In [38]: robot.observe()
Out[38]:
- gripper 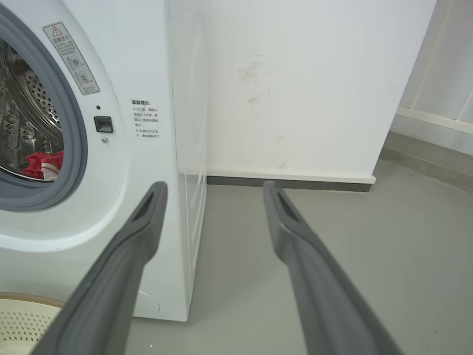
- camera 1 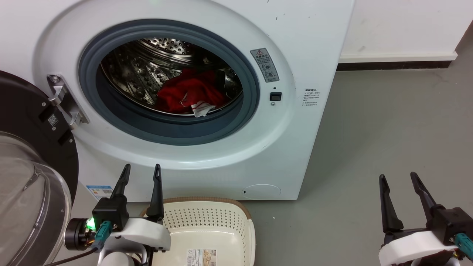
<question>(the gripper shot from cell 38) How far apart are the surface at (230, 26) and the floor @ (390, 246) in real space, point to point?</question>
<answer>It comes to 33.8 inches.</answer>
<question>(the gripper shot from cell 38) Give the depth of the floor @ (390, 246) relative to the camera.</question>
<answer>About 31.8 inches.</answer>
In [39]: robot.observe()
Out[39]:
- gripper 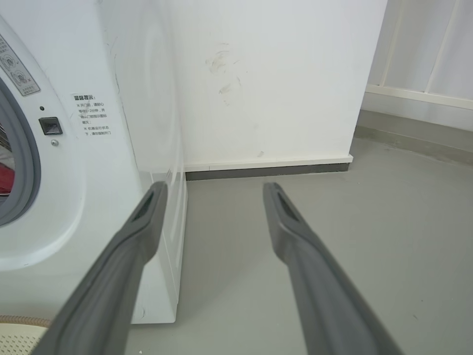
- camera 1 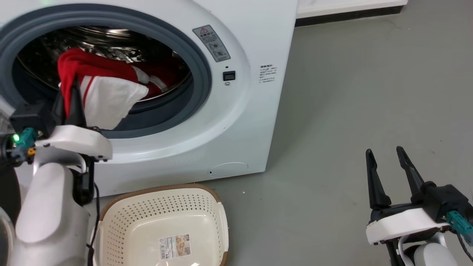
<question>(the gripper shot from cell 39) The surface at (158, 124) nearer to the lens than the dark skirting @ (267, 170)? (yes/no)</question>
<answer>Yes.</answer>
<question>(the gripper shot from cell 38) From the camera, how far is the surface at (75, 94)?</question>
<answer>11.2 inches, roughly.</answer>
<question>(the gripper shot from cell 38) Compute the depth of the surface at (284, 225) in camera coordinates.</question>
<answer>Estimated at 3.6 inches.</answer>
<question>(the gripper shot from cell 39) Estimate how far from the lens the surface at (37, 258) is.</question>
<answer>14.7 inches.</answer>
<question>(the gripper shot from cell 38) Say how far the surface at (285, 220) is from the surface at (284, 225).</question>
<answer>~0.1 inches</answer>
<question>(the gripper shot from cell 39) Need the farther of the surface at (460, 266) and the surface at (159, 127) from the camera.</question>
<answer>The surface at (460, 266) is deeper.</answer>
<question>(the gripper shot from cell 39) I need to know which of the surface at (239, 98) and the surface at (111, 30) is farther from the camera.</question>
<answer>That's the surface at (239, 98).</answer>
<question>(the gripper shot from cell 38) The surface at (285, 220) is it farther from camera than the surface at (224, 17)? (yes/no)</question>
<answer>No.</answer>
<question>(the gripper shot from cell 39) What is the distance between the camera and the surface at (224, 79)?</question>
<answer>Estimated at 32.2 inches.</answer>
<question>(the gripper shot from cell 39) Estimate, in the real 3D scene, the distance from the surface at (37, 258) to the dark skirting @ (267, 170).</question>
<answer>Approximately 31.8 inches.</answer>
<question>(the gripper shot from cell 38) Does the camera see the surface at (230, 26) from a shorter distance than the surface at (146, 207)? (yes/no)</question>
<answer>No.</answer>
